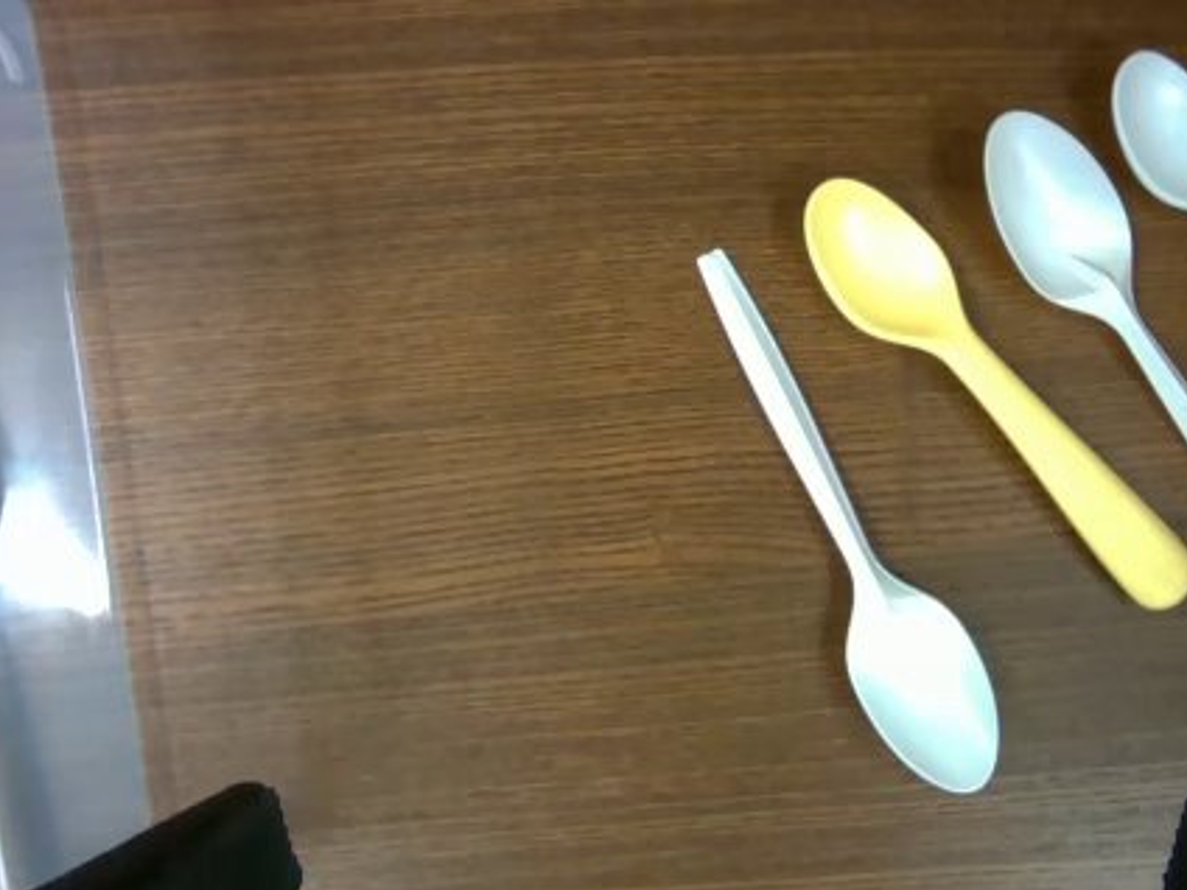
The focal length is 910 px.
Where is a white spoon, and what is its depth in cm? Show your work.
Pixel: (863, 575)
Edges: (706, 253), (976, 791)
Span in the image = √((976 - 706)² + (791 - 253)²) = 602 px
True span ≈ 17.1 cm
Distance = focal length × true span / span in the image = 910 × 17.1 / 602 = 25.8 cm
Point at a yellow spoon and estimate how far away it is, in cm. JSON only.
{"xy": [989, 376], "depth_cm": 25.8}
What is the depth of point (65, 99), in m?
0.242
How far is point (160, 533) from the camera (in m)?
0.247
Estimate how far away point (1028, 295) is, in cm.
26.8
